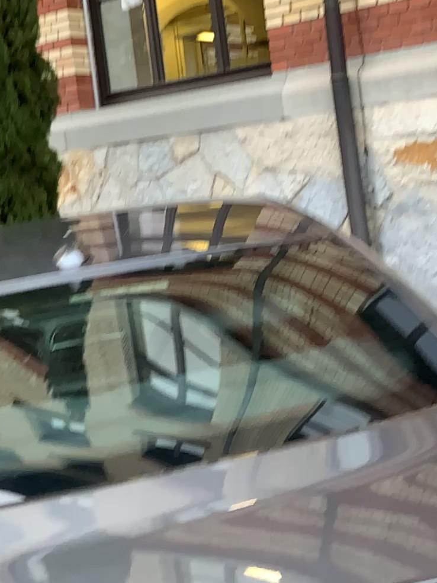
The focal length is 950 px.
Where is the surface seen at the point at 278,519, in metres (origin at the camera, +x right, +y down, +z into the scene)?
(0.07, 0.26, 1.12)

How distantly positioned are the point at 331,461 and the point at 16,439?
0.48 m

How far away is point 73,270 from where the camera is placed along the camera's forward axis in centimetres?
186

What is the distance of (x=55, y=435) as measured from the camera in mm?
1427

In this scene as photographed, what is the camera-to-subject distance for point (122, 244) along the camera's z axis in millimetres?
1888

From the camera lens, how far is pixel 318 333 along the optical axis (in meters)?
1.74

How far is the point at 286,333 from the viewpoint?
175cm

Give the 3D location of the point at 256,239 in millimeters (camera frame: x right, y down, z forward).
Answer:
(74, -103, 1880)

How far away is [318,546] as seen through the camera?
1.08 metres

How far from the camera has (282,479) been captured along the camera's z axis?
1231 millimetres

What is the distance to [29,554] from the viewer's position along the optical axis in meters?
1.14

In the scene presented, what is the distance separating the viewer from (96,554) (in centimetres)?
111

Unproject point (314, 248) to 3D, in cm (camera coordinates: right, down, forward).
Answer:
(19, -9, 188)
